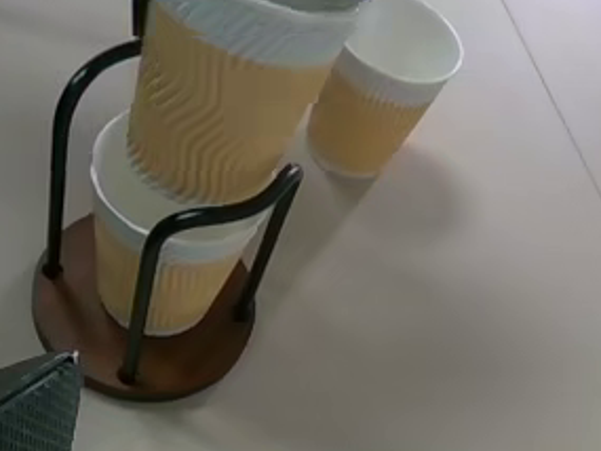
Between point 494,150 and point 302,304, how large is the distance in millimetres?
182

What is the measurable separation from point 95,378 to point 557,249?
0.275m

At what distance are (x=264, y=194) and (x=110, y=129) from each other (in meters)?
0.071

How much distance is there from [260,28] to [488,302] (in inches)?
9.69

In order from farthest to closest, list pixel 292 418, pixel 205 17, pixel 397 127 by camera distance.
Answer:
1. pixel 397 127
2. pixel 292 418
3. pixel 205 17

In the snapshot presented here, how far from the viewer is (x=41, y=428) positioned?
0.088m

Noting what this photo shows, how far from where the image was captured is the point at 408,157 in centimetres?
49.0

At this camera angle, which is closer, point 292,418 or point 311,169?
point 292,418

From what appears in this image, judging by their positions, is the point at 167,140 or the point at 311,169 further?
the point at 311,169

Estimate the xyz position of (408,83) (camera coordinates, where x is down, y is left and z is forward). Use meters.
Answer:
(-0.069, -0.053, 0.414)

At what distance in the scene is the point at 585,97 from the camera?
0.573 m

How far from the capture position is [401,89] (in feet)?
1.373

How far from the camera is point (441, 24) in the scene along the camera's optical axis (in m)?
0.442

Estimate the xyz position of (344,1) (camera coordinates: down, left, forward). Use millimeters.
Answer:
(-73, -14, 277)

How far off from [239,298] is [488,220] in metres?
0.172

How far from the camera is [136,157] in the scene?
304 millimetres

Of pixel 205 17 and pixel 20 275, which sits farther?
pixel 20 275

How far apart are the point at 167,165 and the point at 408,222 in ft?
0.653

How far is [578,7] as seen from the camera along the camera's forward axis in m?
0.637

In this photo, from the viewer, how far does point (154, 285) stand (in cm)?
32.1

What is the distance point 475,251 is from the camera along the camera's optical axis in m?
0.462

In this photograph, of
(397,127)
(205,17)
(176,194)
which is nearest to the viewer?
(205,17)

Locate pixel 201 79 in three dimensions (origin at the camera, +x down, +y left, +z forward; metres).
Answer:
(-0.045, 0.031, 0.262)
